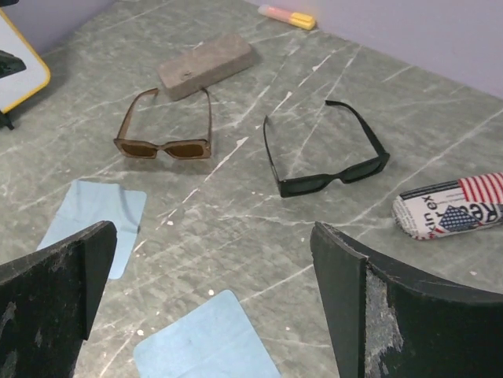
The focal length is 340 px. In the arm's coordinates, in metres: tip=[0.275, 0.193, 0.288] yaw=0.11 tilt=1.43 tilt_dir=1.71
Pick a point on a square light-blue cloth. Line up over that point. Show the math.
Square light-blue cloth: pixel (208, 346)
Spot straight below the gripper: (257, 335)
Error right in the image: about -0.056 m
Error up in the image: about -0.012 m
Image right, in the arm's axes = (cos(yaw), sin(yaw)) = (cos(0.11), sin(0.11)) = (0.994, 0.110)
Image up, in the arm's axes = (-sin(yaw), cos(yaw)) = (-0.110, 0.994)
Move = error right * image right + error up * image up = -0.056 * (0.994, 0.110) + (-0.012) * (-0.110, 0.994) = (-0.054, -0.018) m
Goal = tip + move = (0.275, 0.193) + (-0.054, -0.018) = (0.221, 0.175) m
Distance to move = sqrt((-0.054)^2 + (-0.018)^2) = 0.057 m
Lined up before moving (within 0.02 m)? 0.057 >= 0.02, so no
